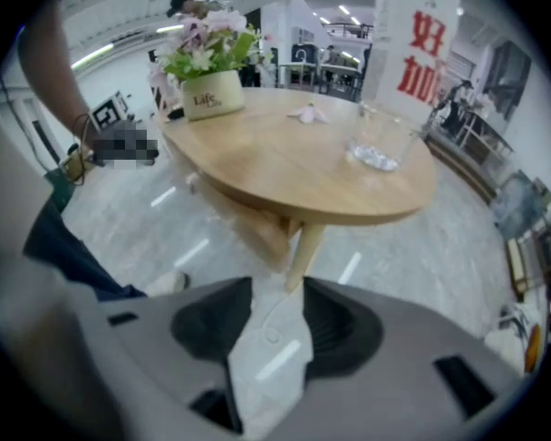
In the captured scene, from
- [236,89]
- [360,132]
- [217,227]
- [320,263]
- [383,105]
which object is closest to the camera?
[383,105]

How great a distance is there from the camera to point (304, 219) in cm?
9.8

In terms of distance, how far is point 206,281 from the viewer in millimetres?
494

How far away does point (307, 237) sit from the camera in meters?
0.22

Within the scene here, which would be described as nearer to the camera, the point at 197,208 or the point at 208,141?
the point at 208,141

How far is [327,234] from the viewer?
1.995ft

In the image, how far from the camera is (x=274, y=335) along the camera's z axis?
38.8 centimetres

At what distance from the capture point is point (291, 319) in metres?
0.42

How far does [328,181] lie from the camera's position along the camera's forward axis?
0.10m

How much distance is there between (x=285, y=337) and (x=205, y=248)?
478mm

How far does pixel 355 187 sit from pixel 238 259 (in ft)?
1.73

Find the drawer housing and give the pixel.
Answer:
[252,226]

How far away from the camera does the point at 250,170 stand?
0.357ft

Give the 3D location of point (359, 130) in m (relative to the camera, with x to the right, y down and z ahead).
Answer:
(0.084, -0.088, 0.106)

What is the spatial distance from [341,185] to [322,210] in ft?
0.10

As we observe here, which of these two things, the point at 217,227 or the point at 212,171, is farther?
the point at 217,227

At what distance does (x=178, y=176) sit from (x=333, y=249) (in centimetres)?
111.9

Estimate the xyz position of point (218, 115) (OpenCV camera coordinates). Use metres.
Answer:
(-0.111, -0.203, 0.212)
